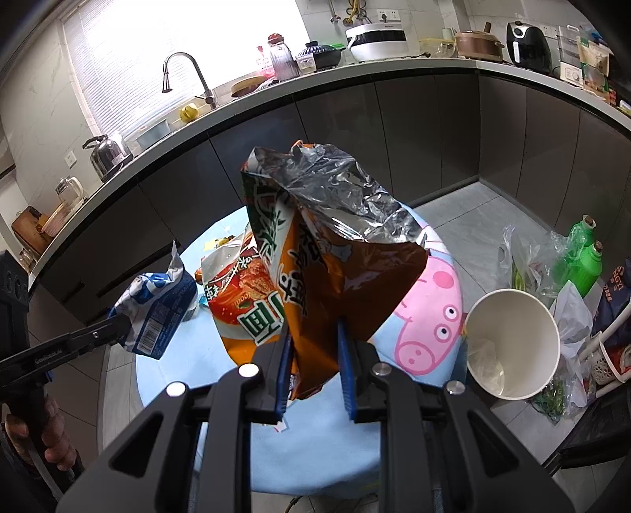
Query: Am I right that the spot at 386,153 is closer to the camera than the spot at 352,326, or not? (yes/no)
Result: no
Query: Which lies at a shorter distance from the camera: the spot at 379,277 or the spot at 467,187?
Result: spot at 379,277
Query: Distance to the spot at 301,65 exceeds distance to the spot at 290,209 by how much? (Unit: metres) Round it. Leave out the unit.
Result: 0.72
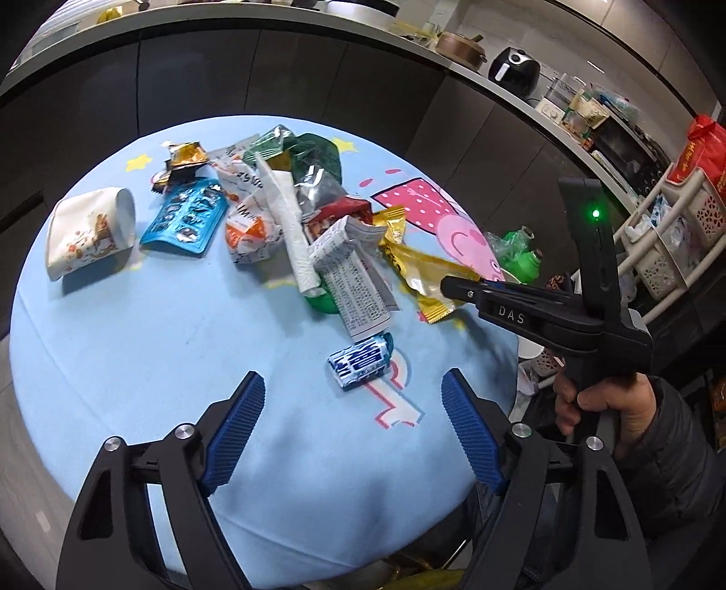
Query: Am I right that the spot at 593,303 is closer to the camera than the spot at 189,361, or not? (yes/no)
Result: yes
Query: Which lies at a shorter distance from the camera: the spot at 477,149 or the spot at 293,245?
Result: spot at 293,245
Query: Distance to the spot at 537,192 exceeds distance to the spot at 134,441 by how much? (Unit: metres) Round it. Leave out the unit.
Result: 0.93
